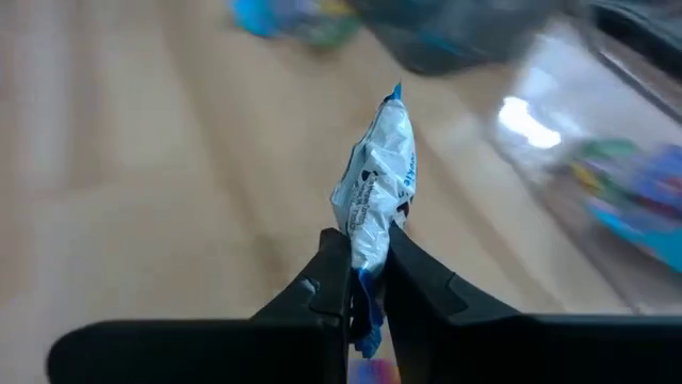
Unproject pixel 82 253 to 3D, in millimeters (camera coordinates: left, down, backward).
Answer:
(123, 31, -164)

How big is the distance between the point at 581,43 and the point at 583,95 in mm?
77

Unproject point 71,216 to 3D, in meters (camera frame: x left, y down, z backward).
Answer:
(0.136, 0.014, -0.175)

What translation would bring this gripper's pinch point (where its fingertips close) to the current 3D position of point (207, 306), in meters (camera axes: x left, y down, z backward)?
(0.070, 0.034, -0.045)

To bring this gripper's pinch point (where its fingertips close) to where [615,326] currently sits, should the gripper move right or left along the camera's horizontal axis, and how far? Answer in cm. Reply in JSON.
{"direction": "right", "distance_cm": 1.8}

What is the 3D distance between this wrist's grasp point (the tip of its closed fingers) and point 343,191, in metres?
0.02

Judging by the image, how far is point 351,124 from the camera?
0.23 metres

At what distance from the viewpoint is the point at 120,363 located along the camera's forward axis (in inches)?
1.36

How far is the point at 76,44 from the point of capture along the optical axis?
10.00 inches

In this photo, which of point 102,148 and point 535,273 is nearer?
point 535,273

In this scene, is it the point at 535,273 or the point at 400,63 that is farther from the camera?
the point at 400,63

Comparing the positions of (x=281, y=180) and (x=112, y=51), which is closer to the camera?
(x=281, y=180)

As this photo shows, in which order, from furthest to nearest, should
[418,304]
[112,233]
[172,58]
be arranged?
[172,58], [112,233], [418,304]

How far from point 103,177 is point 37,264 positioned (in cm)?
5.2

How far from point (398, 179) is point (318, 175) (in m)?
0.10

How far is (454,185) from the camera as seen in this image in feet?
0.67

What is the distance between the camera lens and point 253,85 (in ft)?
0.79

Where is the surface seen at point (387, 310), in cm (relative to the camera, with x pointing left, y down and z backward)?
(-1.3, 3.2, -9.2)

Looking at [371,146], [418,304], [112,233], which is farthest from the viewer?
[112,233]

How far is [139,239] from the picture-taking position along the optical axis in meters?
0.17

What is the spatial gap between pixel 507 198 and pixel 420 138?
0.06 meters

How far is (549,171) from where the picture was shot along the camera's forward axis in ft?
0.68

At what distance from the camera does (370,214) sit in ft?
0.32

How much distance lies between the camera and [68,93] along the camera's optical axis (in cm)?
22.5

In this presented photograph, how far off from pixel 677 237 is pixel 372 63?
20.5cm

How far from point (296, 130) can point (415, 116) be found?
8.0 cm

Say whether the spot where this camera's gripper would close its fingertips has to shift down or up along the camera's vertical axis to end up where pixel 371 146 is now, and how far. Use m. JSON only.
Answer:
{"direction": "up", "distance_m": 0.033}
